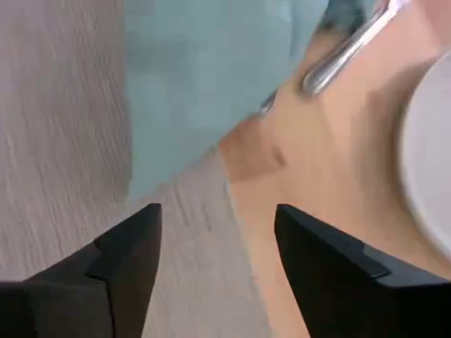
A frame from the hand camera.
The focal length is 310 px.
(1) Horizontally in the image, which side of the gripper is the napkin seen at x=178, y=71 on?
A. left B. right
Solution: A
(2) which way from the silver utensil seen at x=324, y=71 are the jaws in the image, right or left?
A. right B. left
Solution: B
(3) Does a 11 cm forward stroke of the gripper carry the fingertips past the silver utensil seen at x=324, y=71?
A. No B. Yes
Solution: A
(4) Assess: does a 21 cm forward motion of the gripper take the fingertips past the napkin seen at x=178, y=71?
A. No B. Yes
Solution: B
